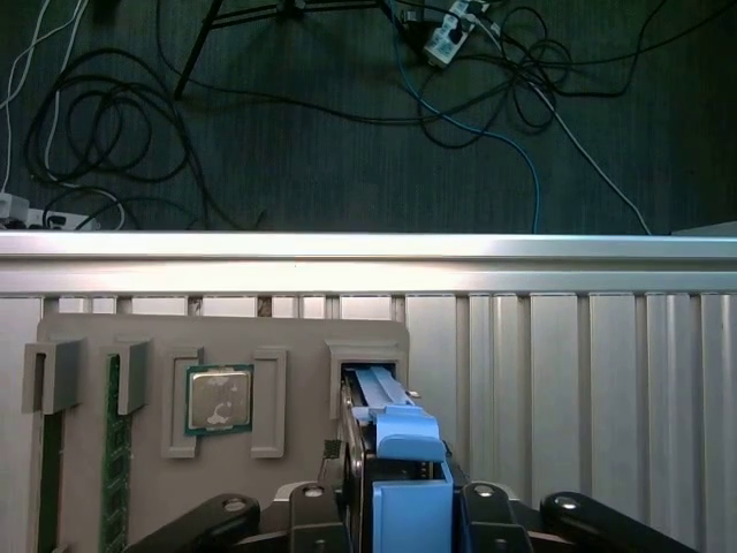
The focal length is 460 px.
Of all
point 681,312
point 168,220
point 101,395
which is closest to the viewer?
point 101,395

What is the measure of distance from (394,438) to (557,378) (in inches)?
7.88

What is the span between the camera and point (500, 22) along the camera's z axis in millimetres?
1186

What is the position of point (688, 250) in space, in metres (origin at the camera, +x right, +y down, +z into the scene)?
(0.211, -0.021, 0.297)

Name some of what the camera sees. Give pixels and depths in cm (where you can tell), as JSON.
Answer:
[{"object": "slatted metal table", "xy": [553, 381], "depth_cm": 28.7}, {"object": "dark floor", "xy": [289, 161], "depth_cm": 111.2}, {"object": "processor chip", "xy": [220, 399], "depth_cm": 24.9}, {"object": "grey holder", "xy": [302, 347], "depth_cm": 26.2}, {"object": "disk", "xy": [392, 403]}]

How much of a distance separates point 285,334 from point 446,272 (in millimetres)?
105

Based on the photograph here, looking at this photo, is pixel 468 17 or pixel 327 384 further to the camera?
pixel 468 17

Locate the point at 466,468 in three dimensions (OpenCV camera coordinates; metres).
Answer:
(0.061, 0.114, 0.279)

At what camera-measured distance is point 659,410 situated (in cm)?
29.4

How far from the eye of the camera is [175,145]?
3.568ft

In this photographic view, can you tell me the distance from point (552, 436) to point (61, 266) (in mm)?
312

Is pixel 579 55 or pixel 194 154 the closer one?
pixel 194 154

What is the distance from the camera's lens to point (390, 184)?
1.139 metres

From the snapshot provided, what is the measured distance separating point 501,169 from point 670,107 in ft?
1.710

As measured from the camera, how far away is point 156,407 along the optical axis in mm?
251

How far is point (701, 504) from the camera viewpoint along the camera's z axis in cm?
29.5

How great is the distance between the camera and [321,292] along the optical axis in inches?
10.78

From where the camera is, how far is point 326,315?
0.272 m
